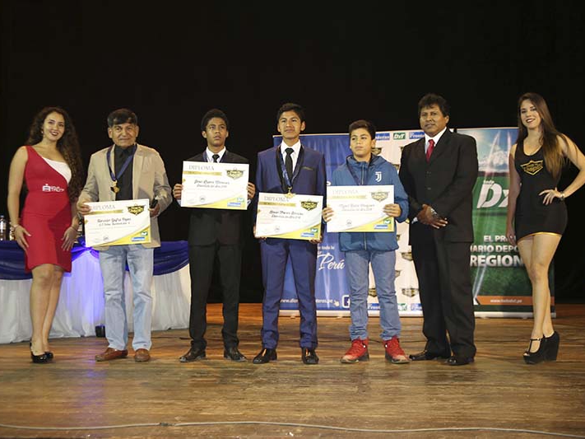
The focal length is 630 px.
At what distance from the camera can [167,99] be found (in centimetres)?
882

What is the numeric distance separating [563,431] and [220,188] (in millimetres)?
2382

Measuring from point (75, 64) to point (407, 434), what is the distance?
25.8 feet

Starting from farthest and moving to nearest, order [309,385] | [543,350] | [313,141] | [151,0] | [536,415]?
[151,0], [313,141], [543,350], [309,385], [536,415]

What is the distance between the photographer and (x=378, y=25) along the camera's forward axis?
27.5ft

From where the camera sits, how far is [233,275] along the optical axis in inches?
162

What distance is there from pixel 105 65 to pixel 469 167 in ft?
20.7

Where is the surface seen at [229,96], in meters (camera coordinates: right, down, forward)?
(-0.88, -1.71, 8.73)

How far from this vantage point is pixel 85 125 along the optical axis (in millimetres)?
8771

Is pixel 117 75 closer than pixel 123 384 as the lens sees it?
No

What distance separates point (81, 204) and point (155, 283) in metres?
2.06

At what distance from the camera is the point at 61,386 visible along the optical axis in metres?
3.34

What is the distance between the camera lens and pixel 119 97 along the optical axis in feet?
28.9

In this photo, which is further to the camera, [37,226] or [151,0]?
[151,0]

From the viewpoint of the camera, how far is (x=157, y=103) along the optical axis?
8.81m

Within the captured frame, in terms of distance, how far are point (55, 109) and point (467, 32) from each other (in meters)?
5.84

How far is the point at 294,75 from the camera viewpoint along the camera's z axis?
28.2 feet

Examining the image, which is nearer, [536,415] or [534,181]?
[536,415]

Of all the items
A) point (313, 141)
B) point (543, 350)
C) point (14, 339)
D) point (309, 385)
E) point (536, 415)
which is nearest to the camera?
point (536, 415)

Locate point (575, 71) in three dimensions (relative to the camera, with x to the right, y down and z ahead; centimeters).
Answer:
(373, -195, 837)

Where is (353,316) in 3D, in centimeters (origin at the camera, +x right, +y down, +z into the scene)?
(40, 63, 410)

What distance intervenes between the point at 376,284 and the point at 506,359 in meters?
1.00

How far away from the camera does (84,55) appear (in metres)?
8.80
